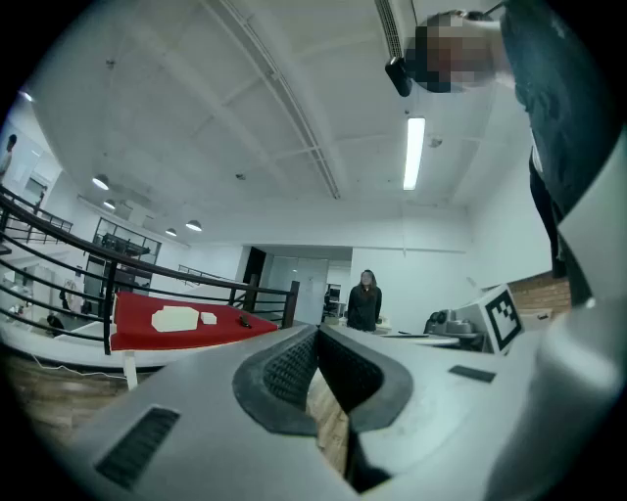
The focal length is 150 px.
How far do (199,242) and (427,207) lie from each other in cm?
788.0

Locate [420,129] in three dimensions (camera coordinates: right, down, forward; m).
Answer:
(1.175, -1.376, 1.166)

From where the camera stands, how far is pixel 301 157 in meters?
2.754

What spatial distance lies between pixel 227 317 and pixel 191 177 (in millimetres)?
4846

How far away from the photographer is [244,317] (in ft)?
3.617

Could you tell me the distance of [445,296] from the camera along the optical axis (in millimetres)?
2087

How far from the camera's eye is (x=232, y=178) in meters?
3.605

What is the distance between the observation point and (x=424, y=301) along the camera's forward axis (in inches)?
87.92

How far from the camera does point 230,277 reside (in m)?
4.430

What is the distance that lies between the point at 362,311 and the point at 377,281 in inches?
40.19

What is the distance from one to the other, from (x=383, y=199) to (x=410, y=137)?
188.4 cm

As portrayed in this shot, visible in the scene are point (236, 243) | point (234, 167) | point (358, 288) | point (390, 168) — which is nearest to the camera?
point (358, 288)

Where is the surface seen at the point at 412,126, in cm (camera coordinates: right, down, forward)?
(108.2, -140.3, 117.8)

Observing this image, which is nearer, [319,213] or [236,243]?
[319,213]

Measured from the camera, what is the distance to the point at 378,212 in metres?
3.098

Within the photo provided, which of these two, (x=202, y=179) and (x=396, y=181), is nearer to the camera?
(x=396, y=181)

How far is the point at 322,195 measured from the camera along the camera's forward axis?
12.405ft

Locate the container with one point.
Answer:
[174, 319]
